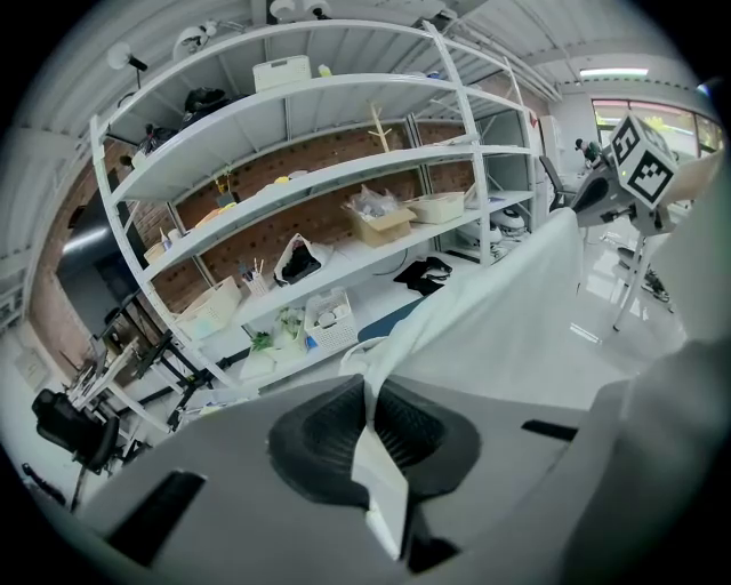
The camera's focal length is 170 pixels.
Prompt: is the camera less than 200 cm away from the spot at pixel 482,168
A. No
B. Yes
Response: B.

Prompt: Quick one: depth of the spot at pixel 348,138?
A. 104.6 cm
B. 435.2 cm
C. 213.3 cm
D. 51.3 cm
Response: A.

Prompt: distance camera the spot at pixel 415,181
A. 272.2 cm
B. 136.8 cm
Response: B.

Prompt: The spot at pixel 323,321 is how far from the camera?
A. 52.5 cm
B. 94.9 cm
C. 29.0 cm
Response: B.

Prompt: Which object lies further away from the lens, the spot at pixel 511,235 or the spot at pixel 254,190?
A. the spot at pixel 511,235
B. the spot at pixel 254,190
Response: A.

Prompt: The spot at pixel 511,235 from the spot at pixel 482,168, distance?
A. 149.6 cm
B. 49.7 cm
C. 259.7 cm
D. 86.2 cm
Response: D.

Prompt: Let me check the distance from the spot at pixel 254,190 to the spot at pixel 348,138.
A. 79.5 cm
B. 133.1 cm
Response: A.

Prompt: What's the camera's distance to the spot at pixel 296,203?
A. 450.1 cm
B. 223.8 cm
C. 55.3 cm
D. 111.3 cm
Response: D.

